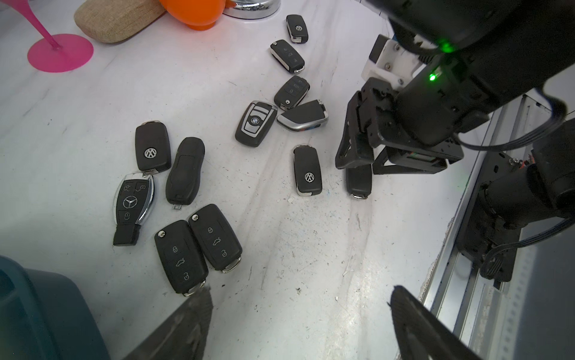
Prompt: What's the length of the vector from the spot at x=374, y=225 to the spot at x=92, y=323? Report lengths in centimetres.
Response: 29.5 centimeters

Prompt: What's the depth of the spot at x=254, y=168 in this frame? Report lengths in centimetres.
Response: 26.2 centimeters

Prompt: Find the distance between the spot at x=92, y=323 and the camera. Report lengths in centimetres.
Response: 17.5 centimeters

